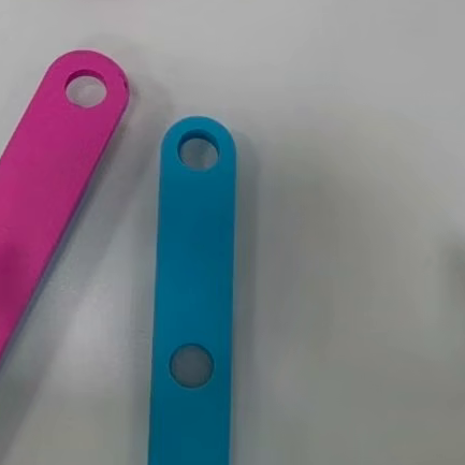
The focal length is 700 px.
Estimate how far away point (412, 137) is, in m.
0.180
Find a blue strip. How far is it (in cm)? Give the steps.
Pixel: (193, 303)
Edge pixels: (152, 380), (231, 383)
Apparent size = √((231 - 152)² + (383 - 380)²) = 79 px
Actual size ≈ 1.8 cm
Depth = focal length × actual size / apparent size = 700 × 1.8 / 79 = 15.9 cm
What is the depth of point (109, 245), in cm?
16.8
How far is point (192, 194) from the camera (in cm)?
16.5
